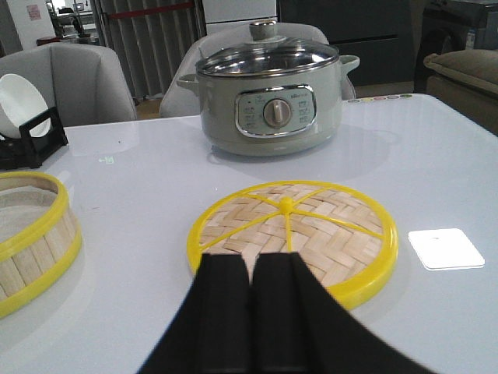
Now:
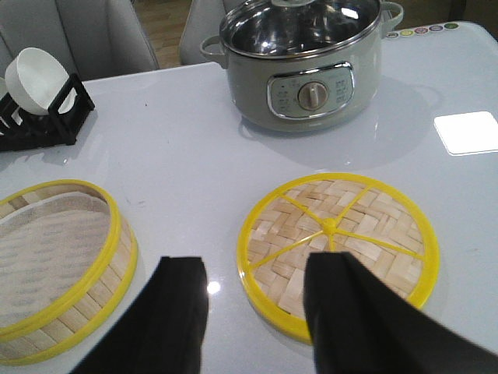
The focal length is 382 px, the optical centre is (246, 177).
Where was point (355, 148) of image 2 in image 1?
[318, 169]
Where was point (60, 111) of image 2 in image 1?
[31, 134]
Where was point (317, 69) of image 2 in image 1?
[281, 87]
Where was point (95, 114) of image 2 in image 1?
[66, 149]
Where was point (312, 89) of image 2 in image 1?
[276, 106]
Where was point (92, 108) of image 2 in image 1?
[65, 144]
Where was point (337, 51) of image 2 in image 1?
[298, 73]
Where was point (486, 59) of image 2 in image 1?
[438, 114]
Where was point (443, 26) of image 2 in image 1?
[398, 96]
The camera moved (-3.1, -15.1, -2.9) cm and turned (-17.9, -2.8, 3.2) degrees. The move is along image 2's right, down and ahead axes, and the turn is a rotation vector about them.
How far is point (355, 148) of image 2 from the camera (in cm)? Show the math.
Match in image 1: (318, 169)
Lens distortion: small
With the camera's turn undone = (318, 169) rotated by (17.9, 2.8, -3.2) degrees = (339, 39)
Disparity in y = 39 - 148 = -109 px
Pixels from centre = 39 - 177 = -138 px
Depth = (focal length × move down - pixels from centre × move ahead) / disparity = (382 × (-15.1) - (-138) × (-2.9)) / (-109) = (-5768.2 - 400.2) / (-109) = -6168.4 / (-109) = 56.6 cm
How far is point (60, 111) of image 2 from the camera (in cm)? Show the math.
Match in image 1: (31, 134)
Lens distortion: small
With the camera's turn undone = (31, 134) rotated by (17.9, 2.8, -3.2) degrees = (33, 20)
Disparity in y = 20 - 111 = -91 px
Pixels from centre = 20 - 177 = -157 px
Depth = (focal length × move down - pixels from centre × move ahead) / disparity = (382 × (-15.1) - (-157) × (-2.9)) / (-91) = (-5768.2 - 455.3) / (-91) = -6223.5 / (-91) = 68.4 cm
